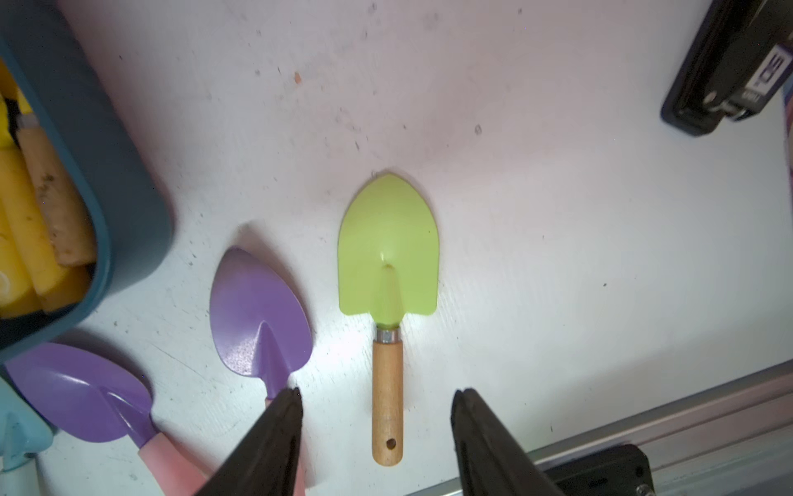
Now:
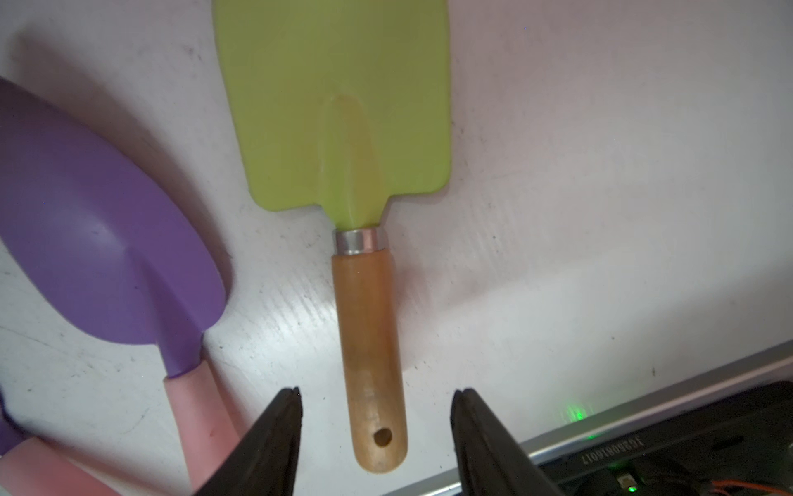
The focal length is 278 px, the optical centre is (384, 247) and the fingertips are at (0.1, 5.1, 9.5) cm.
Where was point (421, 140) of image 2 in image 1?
[423, 290]
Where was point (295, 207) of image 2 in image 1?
[358, 314]
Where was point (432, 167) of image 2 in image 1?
[427, 302]
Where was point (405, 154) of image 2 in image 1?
[415, 295]
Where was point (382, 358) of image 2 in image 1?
[395, 398]
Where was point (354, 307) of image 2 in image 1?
[383, 369]
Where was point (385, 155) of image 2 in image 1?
[405, 295]
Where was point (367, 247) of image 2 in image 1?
[392, 339]
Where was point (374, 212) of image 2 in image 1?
[397, 320]
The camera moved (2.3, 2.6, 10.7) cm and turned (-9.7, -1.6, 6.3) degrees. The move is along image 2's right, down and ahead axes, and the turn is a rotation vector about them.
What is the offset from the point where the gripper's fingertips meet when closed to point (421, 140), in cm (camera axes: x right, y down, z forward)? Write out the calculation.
In image 1: (423, 290)
Lens distortion: small, but non-square pixels can throw off triangulation
Depth by eye ≈ 9.6 cm
Right of the camera ≈ 1.3 cm
Down from the camera ≈ -3.5 cm
From the fingertips = (right, down, depth) - fingertips = (1.3, -3.5, 9.6) - (0.1, 5.1, 9.5) = (1.2, -8.6, 0.1) cm
If I closed now, would that point be between the fingertips? no
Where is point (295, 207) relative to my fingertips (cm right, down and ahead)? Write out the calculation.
In image 1: (358, 314)
Lens distortion: small
Without the rotation = (358, 314) rotated by (9.7, 1.6, -6.3) degrees = (371, 268)
Parallax in x = 371 - 295 = 76 px
Pixels from centre = 371 - 384 = -13 px
Depth = (focal length · move right - pixels from centre · move ahead) / parallax = (278 · 2.3 - (-13) · 10.7) / 76 = (639.4 - (-139.1)) / 76 = 778.5 / 76 = 10.2 cm
Right of the camera = (x - centre x) · depth / focal length = (295 - 384) · 10.2 / 278 = -3.3 cm
Down from the camera = (y - centre y) · depth / focal length = (207 - 247) · 10.2 / 278 = -1.5 cm
From the fingertips = (right, down, depth) - fingertips = (-3.3, -1.5, 10.2) - (0.1, 5.1, 9.5) = (-3.4, -6.6, 0.7) cm
If I closed now, would that point be between the fingertips? no
